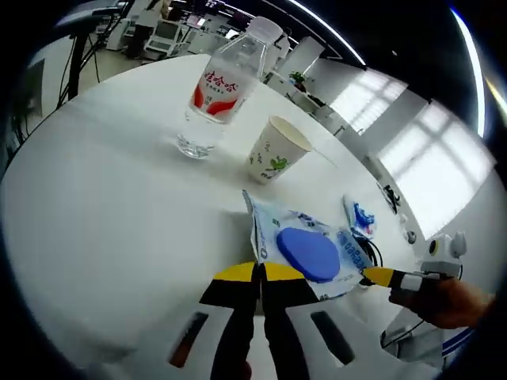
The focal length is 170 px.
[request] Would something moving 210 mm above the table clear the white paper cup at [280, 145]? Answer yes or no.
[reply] Yes.
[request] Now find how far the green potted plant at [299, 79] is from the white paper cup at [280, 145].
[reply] 3806 mm.
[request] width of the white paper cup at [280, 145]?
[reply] 56 mm.
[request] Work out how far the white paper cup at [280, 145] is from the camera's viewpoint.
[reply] 192 mm.
